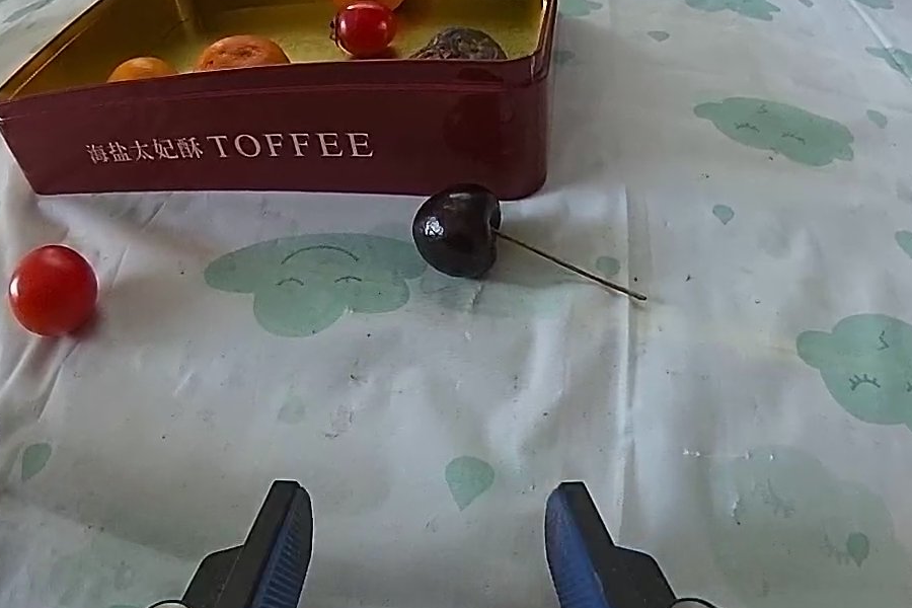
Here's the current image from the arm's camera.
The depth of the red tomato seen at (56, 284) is 17.4 centimetres.
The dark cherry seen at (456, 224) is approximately 2.5 centimetres in width.
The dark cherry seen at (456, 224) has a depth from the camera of 17.4 centimetres.
